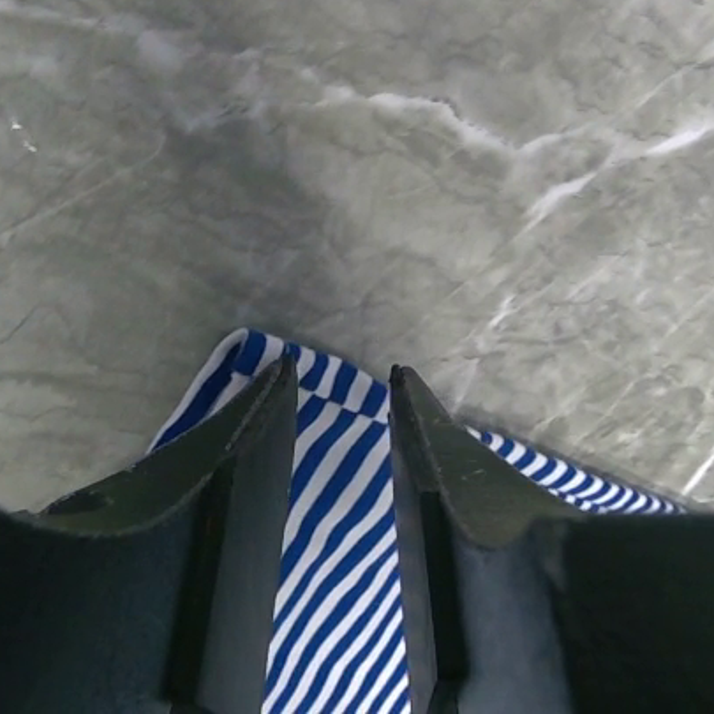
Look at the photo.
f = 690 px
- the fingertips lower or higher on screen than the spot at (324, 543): Higher.
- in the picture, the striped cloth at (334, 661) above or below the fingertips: Below.
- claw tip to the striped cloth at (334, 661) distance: 11.4 centimeters.
